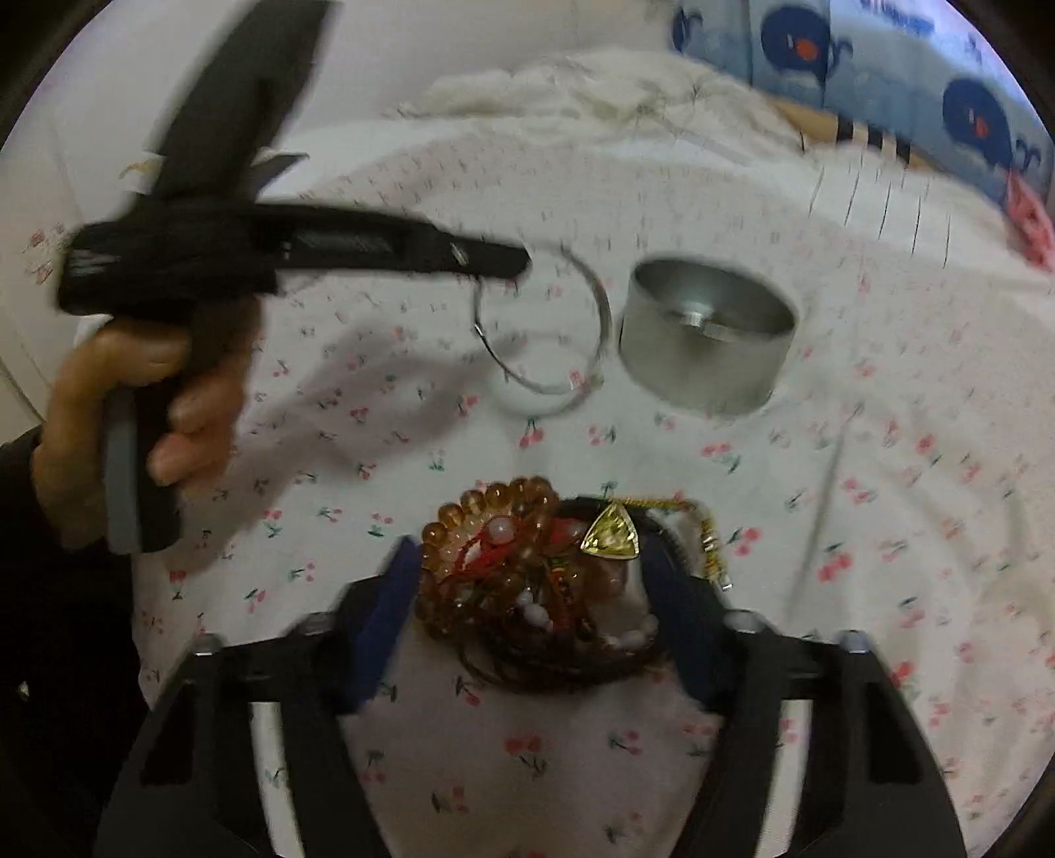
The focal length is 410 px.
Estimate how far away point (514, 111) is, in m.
0.588
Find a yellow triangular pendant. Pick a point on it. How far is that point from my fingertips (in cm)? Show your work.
Where the fingertips would meet: pixel (533, 555), depth ≈ 12.9 cm
Yellow triangular pendant: pixel (610, 537), depth ≈ 13.7 cm
Forward = object depth − fingertip depth = 13.7 − 12.9 = 0.8 cm
Right of the fingertips ≈ 2.7 cm
Down from the fingertips ≈ -0.4 cm
Straight-line distance = √(forward² + right² + down²) = √(0.8² + 2.7² + (-0.4)²) = 2.8 cm
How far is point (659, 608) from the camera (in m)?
0.100
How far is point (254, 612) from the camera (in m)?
0.138
